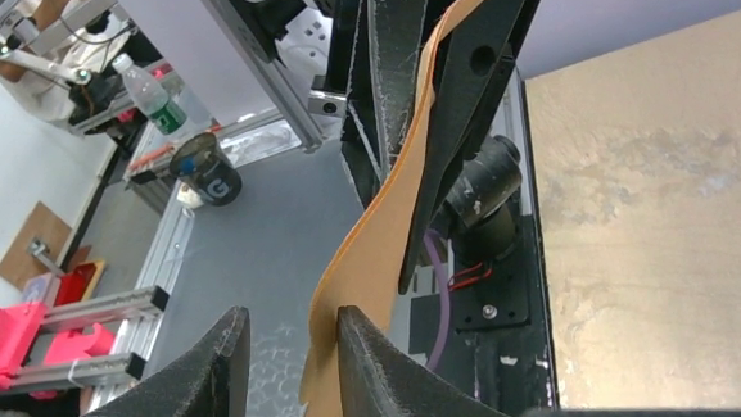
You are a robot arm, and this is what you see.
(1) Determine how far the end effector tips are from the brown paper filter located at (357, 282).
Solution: 0.020 m.
